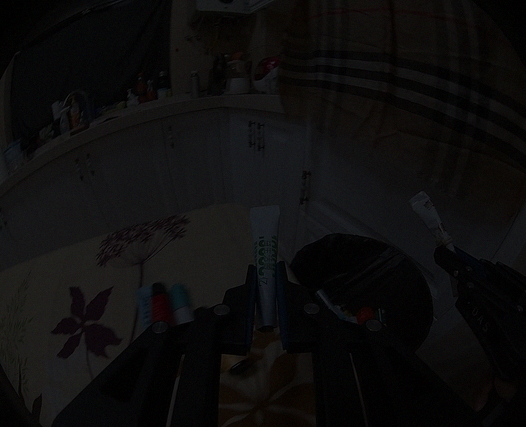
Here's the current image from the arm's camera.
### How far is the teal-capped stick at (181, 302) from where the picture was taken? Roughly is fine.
Approximately 18 cm

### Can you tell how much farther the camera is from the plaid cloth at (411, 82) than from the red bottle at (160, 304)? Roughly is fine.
Approximately 4 cm

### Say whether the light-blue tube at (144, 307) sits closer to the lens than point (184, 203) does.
Yes

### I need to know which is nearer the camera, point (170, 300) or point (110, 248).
Point (170, 300)

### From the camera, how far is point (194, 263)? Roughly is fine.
Approximately 24 cm

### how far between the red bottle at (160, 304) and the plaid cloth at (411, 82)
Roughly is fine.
Approximately 47 cm

